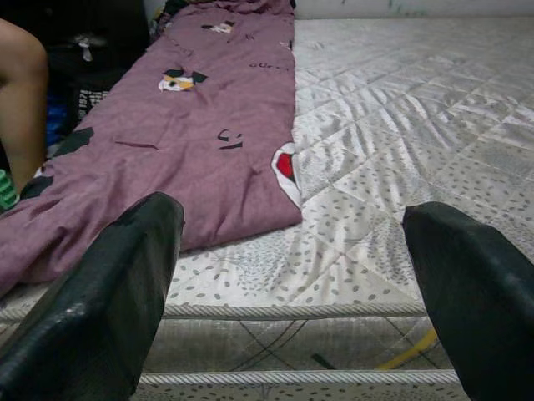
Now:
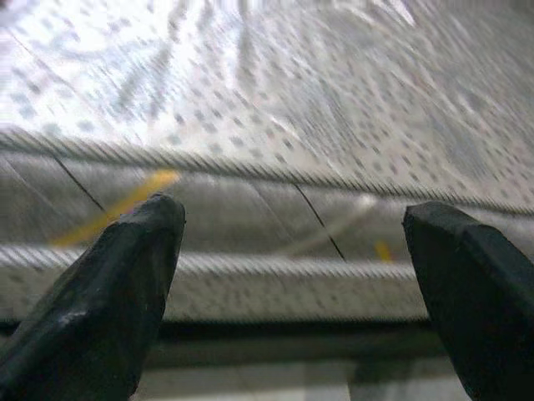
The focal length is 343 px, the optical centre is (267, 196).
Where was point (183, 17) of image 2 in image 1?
[390, 192]
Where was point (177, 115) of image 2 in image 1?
hidden
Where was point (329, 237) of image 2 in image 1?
out of view
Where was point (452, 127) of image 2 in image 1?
out of view
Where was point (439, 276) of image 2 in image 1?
on the gripper
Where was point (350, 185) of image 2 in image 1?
out of view
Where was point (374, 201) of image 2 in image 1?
out of view
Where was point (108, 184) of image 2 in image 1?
[414, 328]
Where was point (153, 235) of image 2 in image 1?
on the gripper
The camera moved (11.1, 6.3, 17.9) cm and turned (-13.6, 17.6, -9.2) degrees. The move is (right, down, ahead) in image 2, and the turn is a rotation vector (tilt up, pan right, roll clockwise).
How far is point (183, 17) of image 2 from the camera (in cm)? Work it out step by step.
Same point in image 1: (390, 192)
Lens distortion: small
Corrected for the turn = (390, 192) rotated by (13.6, -17.6, 9.2) degrees = (287, 122)
Disparity in y = 122 - 17 = 105 px
Pixels from centre = 122 - 196 = -74 px
Depth = (focal length * move down - pixels from centre * move ahead) / disparity = (343 * 6.3 - (-74) * 17.9) / 105 = (2160.9 - (-1324.6)) / 105 = 3485.5 / 105 = 33.2 cm
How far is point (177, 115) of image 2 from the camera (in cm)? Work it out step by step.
Same point in image 1: hidden, so can't triangulate
Estimated depth: about 24.1 cm
